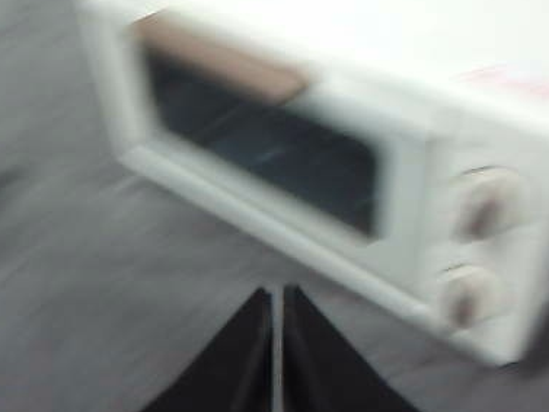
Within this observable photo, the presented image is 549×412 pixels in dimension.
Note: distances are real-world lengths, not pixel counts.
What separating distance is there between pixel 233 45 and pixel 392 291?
0.195m

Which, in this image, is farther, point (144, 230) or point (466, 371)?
point (144, 230)

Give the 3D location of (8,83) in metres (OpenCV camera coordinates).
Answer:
(-0.298, -0.137, 0.729)

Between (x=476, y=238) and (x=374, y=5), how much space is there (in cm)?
15.2

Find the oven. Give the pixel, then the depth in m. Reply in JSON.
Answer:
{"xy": [379, 95], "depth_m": 0.349}

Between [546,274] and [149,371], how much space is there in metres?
0.263

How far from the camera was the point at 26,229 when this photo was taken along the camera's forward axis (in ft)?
1.846

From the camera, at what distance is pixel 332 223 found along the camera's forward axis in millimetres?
455

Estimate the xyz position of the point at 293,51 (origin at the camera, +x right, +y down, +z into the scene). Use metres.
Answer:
(0.011, -0.089, 0.373)

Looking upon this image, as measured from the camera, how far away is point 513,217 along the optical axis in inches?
13.21

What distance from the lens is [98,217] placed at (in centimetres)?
56.7

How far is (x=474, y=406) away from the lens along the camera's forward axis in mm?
423

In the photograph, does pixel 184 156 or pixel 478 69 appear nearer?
pixel 478 69

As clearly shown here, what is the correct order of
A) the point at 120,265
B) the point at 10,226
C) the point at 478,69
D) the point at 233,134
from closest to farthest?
the point at 478,69
the point at 233,134
the point at 120,265
the point at 10,226

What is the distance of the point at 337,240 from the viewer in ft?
1.519

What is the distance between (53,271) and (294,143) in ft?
0.758

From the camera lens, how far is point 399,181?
0.380 meters

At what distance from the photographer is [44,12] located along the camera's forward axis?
0.845 m
